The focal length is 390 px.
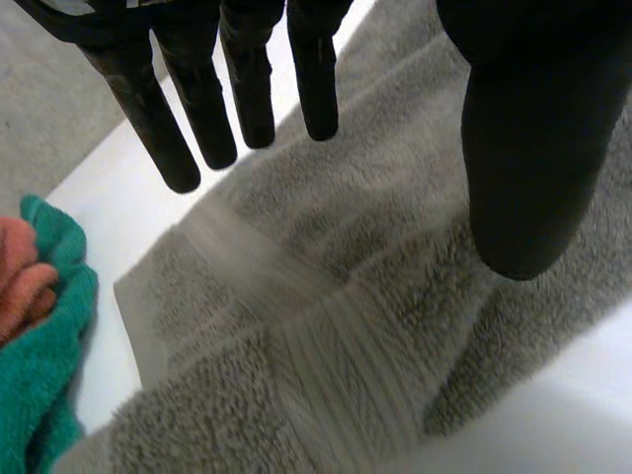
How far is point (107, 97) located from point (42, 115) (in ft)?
0.314

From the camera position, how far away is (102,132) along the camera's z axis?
0.631m

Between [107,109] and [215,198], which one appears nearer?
[215,198]

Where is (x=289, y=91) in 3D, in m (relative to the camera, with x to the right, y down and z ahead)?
(-0.025, -0.139, 0.360)

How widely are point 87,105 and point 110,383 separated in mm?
536

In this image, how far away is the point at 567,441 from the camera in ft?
0.442

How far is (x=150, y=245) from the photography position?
0.312 metres

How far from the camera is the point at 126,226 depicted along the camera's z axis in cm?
35.9

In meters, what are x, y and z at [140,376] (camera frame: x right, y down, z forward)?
(-0.104, 0.080, 0.227)

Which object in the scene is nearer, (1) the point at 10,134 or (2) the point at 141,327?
(2) the point at 141,327

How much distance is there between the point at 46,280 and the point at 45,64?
1.456 feet

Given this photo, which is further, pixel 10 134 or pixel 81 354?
pixel 10 134

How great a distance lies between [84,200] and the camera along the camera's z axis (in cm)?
47.7

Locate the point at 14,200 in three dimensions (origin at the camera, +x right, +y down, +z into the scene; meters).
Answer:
(-0.457, -0.060, 0.580)

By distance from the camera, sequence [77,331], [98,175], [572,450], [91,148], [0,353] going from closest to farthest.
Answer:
[572,450], [0,353], [77,331], [98,175], [91,148]

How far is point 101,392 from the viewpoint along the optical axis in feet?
0.762

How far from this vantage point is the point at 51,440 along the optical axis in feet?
0.665

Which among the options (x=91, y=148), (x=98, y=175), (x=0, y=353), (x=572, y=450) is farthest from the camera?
(x=91, y=148)

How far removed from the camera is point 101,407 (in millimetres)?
225

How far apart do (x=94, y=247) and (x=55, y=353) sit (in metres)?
0.154

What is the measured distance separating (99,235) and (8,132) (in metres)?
0.326

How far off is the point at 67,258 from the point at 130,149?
0.731ft

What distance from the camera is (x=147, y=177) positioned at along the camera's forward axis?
40.9cm
